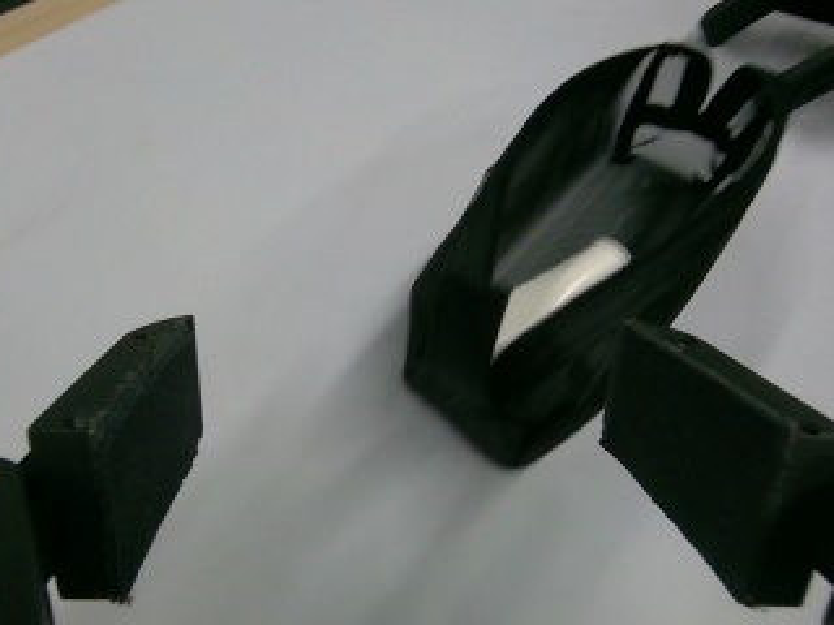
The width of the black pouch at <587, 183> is 7.5 centimetres.
